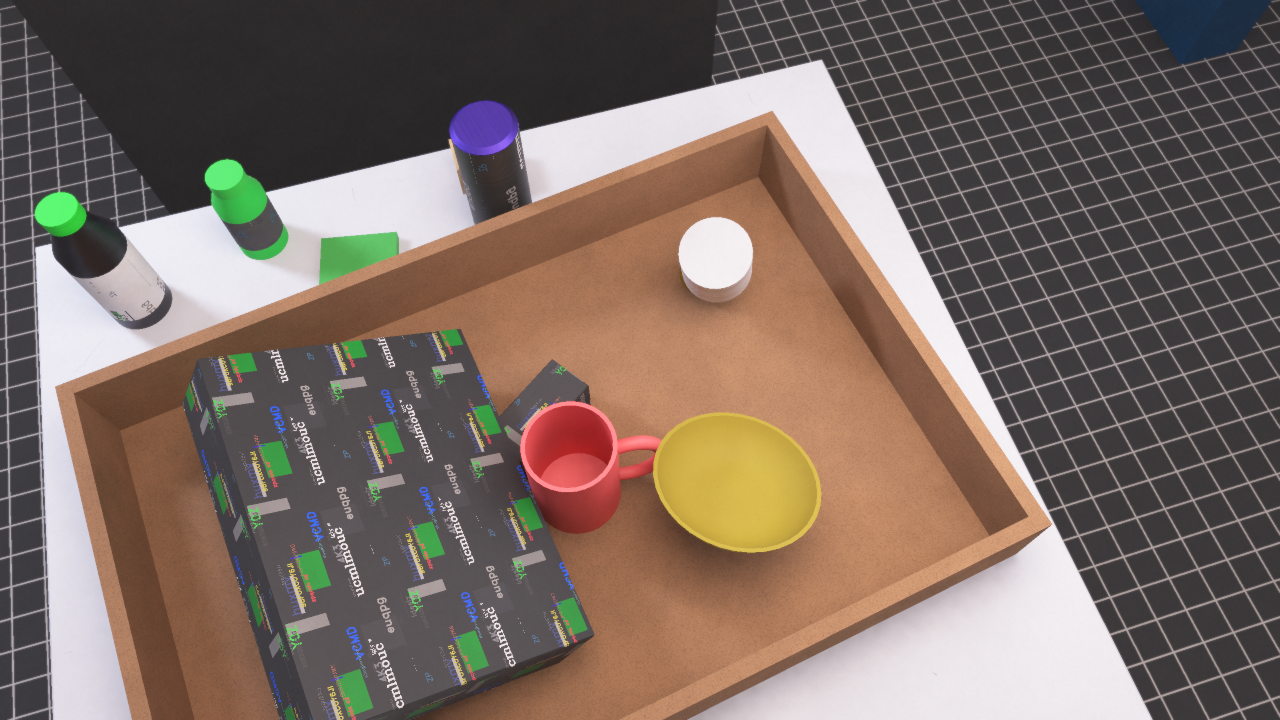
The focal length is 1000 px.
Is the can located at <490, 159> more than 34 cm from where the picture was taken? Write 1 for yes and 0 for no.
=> 1
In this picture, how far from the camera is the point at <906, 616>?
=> Measured from the camera, the point at <906, 616> is 73.2 cm away.
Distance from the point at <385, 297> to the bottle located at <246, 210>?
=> A string stretched from the bottle located at <246, 210> to the point at <385, 297> would measure 13.5 cm.
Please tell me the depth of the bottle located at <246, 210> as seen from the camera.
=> The distance from the camera to the bottle located at <246, 210> comes out to 81.3 cm.
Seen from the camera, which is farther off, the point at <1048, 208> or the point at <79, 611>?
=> Measured from the camera, the farther of the point at <1048, 208> and the point at <79, 611> is the point at <1048, 208>.
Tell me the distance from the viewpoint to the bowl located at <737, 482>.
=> Looking through the camera, the bowl located at <737, 482> is about 72.5 cm away.
